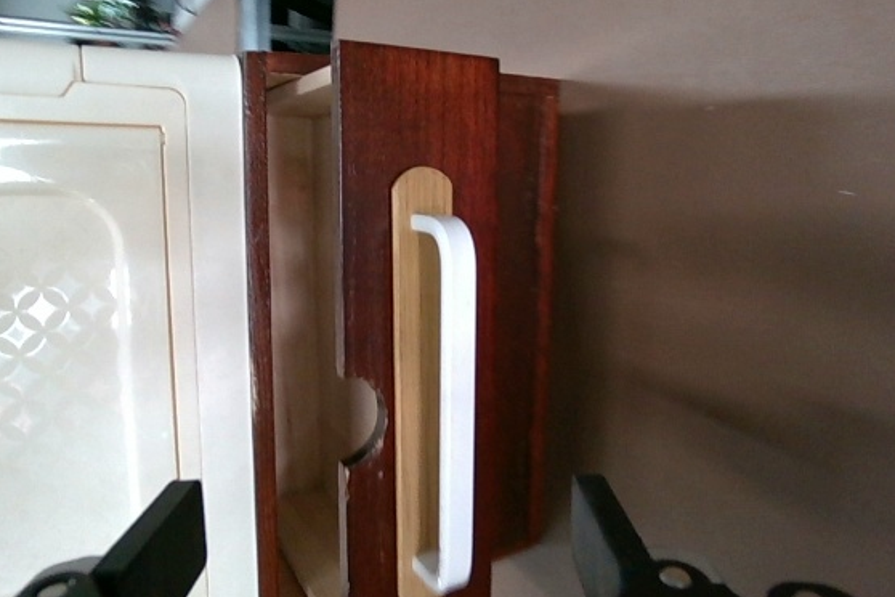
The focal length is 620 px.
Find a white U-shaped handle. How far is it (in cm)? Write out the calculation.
Location: (446, 400)
Edges: (443, 215), (445, 594)
Apparent size = sqrt((445 - 443)^2 + (594 - 215)^2) = 379 px
Physical size ≈ 16.1 cm
Distance = focal length * physical size / apparent size = 620 * 16.1 / 379 = 26.3 cm
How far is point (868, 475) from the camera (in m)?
0.252
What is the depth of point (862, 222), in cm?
24.8
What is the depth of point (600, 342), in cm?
39.1
